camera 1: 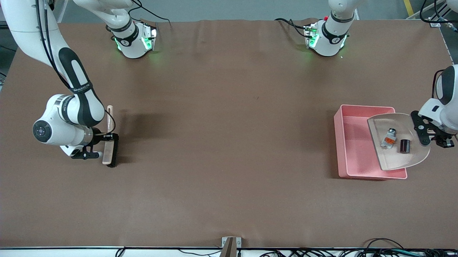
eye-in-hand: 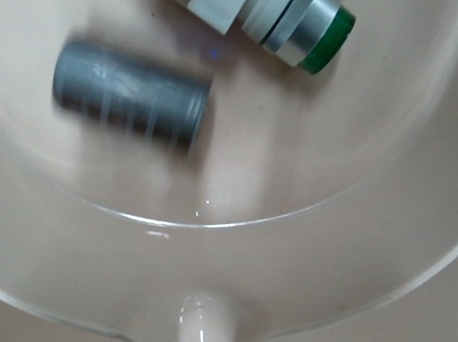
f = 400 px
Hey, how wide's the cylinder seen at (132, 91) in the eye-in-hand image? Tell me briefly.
Around 3cm across.
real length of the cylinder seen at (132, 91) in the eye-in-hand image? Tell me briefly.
It's about 6cm long.
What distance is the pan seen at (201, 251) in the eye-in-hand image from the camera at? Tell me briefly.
It's about 17cm away.
